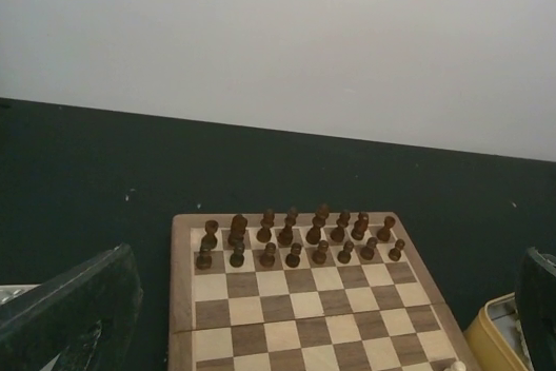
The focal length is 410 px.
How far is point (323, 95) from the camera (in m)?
0.722
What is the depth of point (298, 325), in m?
0.391
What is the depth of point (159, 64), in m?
0.638
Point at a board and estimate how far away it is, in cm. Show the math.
Pixel: (361, 319)
Opposite edges: (171, 297), (441, 297)
Size in pixels = 441 - 171 = 270 px
True size ≈ 28.7 cm
Distance = focal length * true size / size in pixels = 410 * 28.7 / 270 = 43.6 cm
